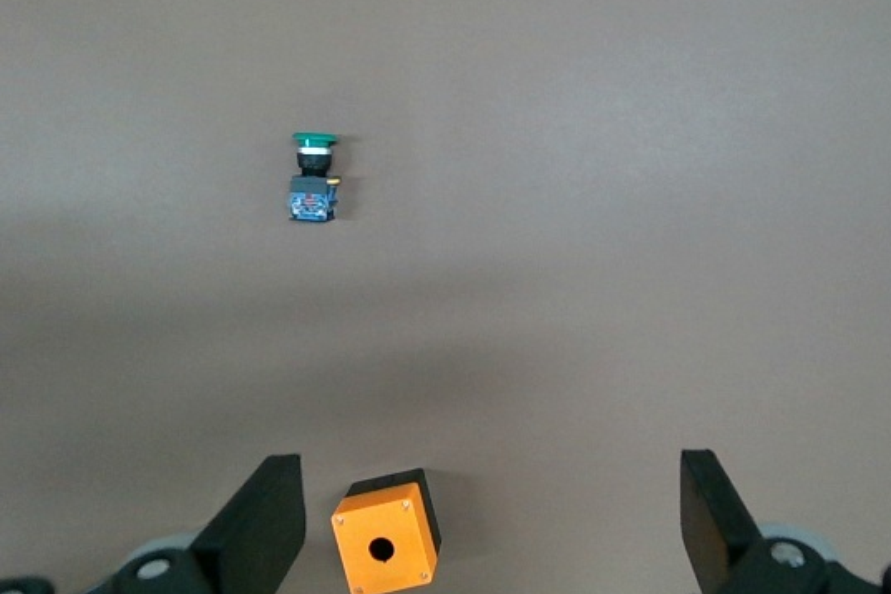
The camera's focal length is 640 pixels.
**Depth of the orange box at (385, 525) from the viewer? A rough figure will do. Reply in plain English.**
Around 552 mm.

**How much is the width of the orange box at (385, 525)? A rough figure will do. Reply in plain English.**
88 mm or so.

